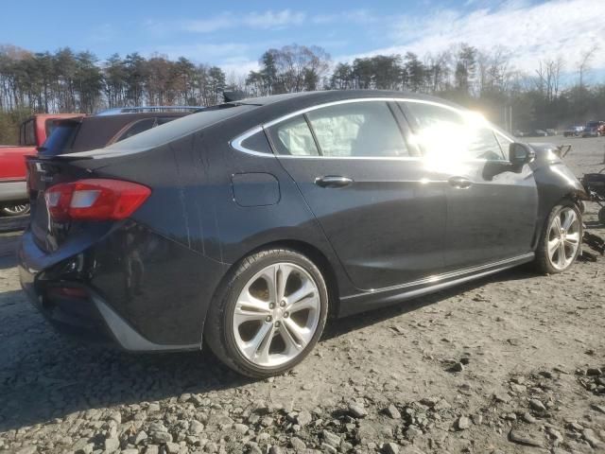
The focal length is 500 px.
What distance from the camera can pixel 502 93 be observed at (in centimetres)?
7500

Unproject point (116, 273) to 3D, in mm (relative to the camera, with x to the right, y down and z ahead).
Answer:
(-854, 215, 2316)

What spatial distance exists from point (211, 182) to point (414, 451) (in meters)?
1.55

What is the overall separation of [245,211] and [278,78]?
47.8 m

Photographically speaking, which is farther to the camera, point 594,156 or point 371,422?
point 594,156

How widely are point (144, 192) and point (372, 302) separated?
153 centimetres

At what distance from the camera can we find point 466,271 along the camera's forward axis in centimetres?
367

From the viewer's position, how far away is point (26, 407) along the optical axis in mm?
2533

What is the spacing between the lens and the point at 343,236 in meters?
2.93

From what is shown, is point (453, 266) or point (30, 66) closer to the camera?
point (453, 266)

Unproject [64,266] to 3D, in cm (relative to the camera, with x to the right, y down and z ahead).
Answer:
(-112, 18, 238)

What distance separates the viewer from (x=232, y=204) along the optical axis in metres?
2.56

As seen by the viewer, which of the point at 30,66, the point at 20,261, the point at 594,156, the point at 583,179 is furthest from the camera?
the point at 30,66

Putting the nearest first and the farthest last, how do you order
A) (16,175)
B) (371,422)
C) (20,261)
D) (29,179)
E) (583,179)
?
(371,422) < (20,261) < (29,179) < (583,179) < (16,175)

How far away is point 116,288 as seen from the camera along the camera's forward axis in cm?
232

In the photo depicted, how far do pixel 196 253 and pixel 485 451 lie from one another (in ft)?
5.04

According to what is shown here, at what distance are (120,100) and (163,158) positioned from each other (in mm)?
51048

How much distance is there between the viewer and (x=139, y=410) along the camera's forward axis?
2.49 meters

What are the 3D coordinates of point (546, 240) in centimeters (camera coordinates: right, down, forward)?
(210, 12, 432)

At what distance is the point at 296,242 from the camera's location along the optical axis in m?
2.79

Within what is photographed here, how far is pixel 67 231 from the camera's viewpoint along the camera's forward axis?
243 cm

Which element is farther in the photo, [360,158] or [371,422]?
[360,158]

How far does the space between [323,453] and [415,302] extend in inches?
79.3
